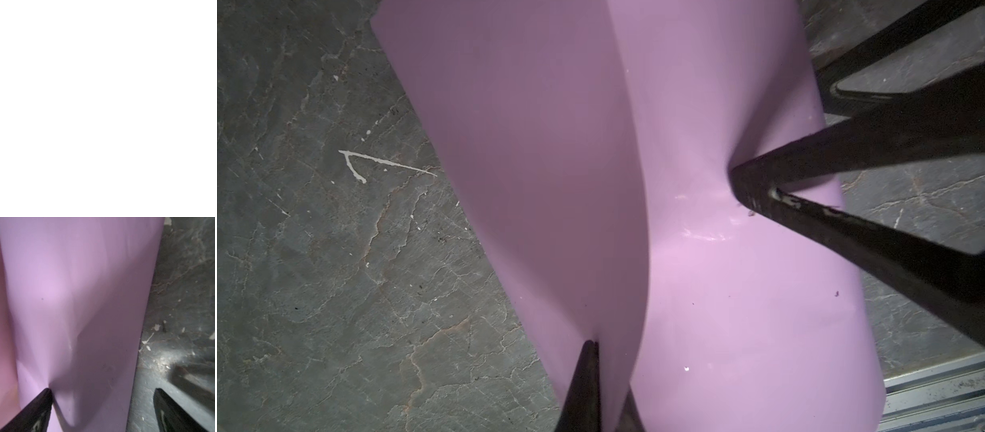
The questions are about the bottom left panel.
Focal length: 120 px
Input: Which way is the lilac paper near column 70, row 291, left or right of the gripper jaws?
Output: Left
